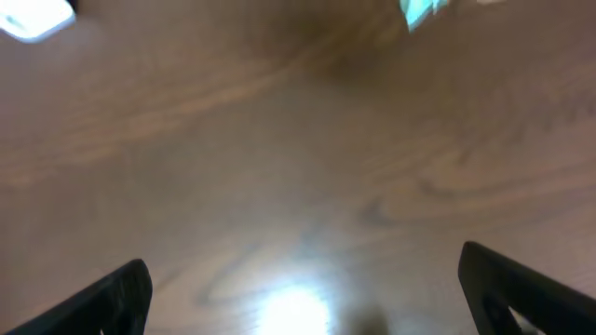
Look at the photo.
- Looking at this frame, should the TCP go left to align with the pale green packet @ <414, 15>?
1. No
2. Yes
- 1.
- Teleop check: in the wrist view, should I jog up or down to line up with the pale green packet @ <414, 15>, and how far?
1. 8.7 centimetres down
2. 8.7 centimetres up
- 2.
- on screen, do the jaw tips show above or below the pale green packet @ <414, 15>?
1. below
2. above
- 1.
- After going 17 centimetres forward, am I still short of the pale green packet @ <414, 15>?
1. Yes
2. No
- 1.
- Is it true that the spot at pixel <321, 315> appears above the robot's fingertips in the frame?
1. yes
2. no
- 2.
